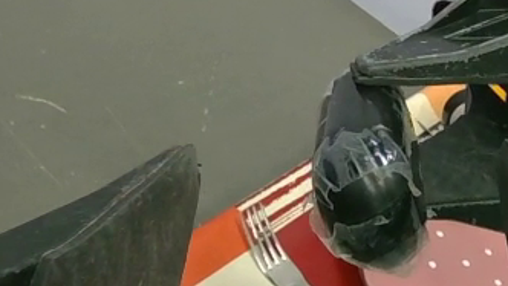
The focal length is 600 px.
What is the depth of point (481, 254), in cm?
50.0
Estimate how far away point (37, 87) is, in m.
0.488
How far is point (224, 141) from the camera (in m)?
0.515
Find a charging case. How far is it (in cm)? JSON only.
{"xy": [371, 190], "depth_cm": 13.5}
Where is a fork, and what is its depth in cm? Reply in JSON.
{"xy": [286, 276], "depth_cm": 42.5}
